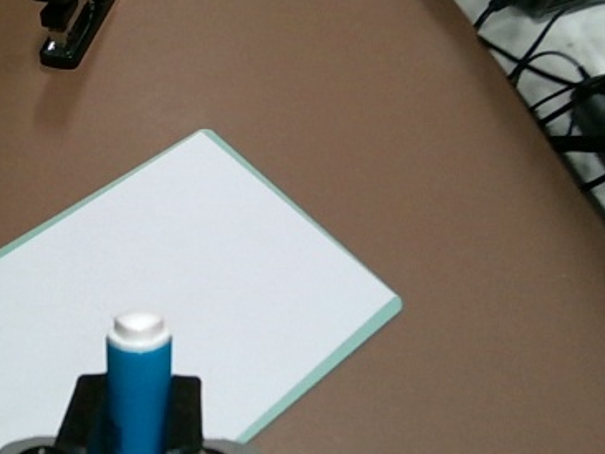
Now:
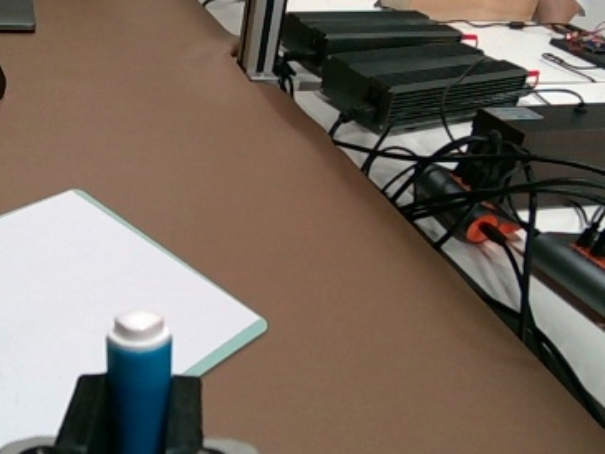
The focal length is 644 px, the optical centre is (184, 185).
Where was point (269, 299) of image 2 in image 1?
[405, 270]
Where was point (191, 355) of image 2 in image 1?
[323, 342]
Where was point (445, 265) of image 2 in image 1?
[594, 219]
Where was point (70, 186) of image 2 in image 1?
[199, 125]
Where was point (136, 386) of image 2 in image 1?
moved
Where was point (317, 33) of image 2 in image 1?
out of view
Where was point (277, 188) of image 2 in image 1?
[415, 115]
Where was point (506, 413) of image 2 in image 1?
out of view
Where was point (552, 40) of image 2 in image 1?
out of view
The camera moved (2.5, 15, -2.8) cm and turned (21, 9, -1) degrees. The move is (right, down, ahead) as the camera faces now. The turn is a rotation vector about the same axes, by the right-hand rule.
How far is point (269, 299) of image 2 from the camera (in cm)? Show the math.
Match in image 1: (405, 270)
Lens distortion: small
Without the rotation = (405, 270) rotated by (-21, -9, 1) degrees = (312, 529)
Shift in y = 529 − 299 = 230 px
Pixels from centre = 529 − 185 = 344 px
Depth = (focal length × move down − pixels from centre × move ahead) / shift = (644 × 15 − 344 × (-2.8)) / 230 = (9660 − (-963.2)) / 230 = 10623.2 / 230 = 46.2 cm
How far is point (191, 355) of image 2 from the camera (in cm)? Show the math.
Match in image 1: (323, 342)
Lens distortion: small
Without the rotation = (323, 342) rotated by (-21, -9, 1) degrees = (228, 626)
Shift in y = 626 − 355 = 271 px
Pixels from centre = 626 − 185 = 441 px
Depth = (focal length × move down − pixels from centre × move ahead) / shift = (644 × 15 − 441 × (-2.8)) / 271 = (9660 − (-1234.8)) / 271 = 10894.8 / 271 = 40.2 cm
